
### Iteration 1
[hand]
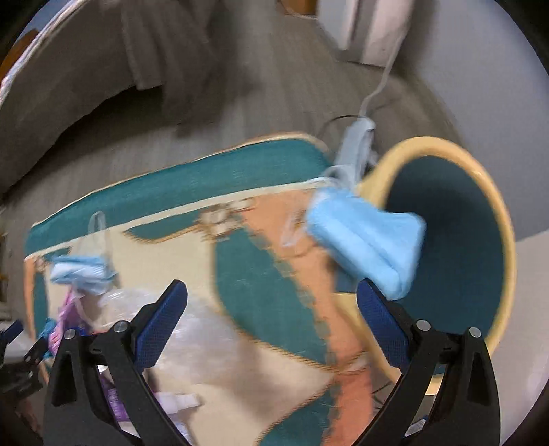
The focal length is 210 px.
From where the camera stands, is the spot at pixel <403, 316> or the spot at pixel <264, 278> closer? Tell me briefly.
The spot at pixel <403, 316>, I think.
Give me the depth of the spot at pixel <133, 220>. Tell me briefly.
It's about 17.5 centimeters away.
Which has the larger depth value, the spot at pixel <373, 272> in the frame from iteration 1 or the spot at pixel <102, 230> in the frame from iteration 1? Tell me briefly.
Looks like the spot at pixel <102, 230> in the frame from iteration 1.
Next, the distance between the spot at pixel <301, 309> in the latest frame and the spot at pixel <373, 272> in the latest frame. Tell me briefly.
Straight line: 7.0 centimeters.

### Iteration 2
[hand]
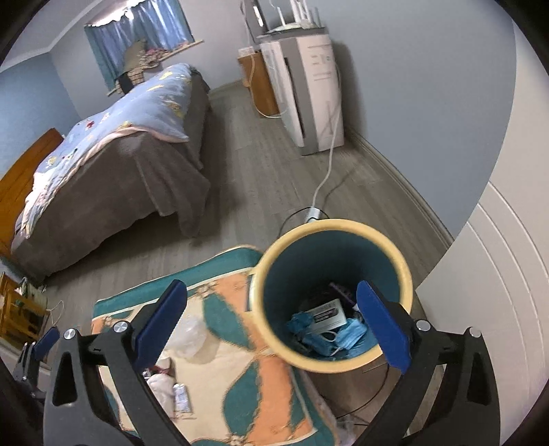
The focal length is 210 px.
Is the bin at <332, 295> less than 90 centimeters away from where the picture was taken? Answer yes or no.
Yes.
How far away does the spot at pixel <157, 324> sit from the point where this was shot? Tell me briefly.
Maybe 7.4 centimeters.
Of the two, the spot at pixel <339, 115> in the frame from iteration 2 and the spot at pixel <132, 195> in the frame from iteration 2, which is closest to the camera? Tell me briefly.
The spot at pixel <132, 195> in the frame from iteration 2 sits closer.
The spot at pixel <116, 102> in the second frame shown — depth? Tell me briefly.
The spot at pixel <116, 102> in the second frame shown sits about 133.4 centimeters away.
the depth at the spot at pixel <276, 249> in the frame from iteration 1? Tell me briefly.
The spot at pixel <276, 249> in the frame from iteration 1 sits about 16.6 centimeters away.
